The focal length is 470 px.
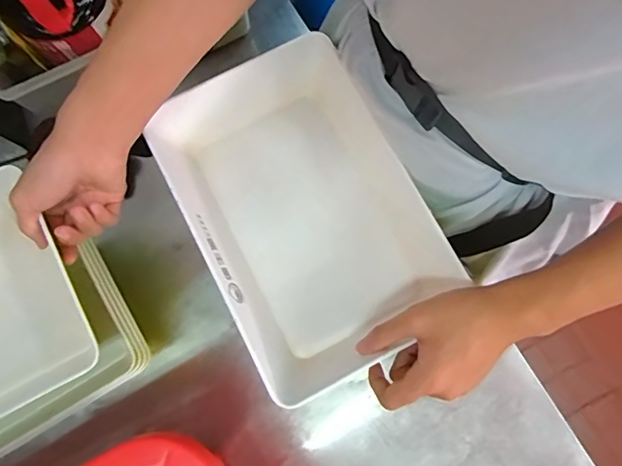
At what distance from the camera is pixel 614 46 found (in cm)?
21.6

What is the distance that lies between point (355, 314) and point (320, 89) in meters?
0.234

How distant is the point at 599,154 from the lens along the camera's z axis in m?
0.277

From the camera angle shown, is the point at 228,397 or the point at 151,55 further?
the point at 228,397

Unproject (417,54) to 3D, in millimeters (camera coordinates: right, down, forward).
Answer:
(75, -126, 330)

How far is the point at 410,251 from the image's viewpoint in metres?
0.463

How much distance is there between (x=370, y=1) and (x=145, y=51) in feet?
0.555

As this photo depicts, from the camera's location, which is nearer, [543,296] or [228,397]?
[543,296]

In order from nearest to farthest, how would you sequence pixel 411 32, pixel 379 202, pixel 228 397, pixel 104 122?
1. pixel 411 32
2. pixel 104 122
3. pixel 379 202
4. pixel 228 397

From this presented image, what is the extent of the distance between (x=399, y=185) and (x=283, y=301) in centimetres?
16.4

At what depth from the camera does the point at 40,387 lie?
45.6 cm

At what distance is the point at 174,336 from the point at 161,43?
33.1 cm

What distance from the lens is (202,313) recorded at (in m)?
0.549

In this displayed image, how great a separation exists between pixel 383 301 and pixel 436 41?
0.821ft

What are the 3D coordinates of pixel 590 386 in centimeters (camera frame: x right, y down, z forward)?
(73.7, 40.5, 123.8)

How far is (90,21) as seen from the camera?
1.563 feet

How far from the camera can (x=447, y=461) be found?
512mm

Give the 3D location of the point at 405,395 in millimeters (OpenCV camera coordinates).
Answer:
(76, 132, 380)

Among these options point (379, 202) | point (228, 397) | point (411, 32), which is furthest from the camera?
point (228, 397)

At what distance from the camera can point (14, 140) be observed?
56.1cm

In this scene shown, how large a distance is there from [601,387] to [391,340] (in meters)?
1.129

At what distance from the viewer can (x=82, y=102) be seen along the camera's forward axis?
14.13 inches

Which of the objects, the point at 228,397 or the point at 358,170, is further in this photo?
the point at 228,397
